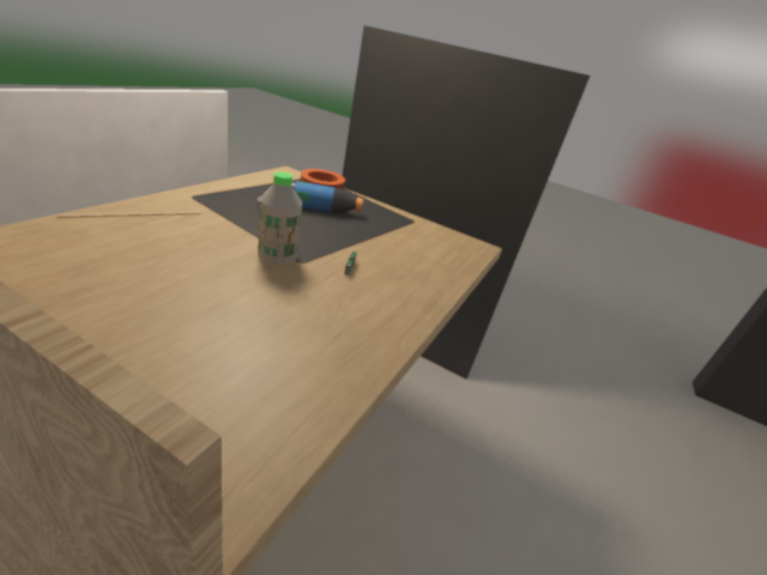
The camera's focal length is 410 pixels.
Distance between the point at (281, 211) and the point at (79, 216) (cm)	37
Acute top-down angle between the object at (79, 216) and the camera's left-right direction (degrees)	30
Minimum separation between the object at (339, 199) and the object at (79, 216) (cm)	18
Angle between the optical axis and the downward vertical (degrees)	59
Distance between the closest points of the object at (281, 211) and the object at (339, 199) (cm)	19
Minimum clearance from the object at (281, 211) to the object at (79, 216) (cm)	18
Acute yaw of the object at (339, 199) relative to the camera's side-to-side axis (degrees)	2
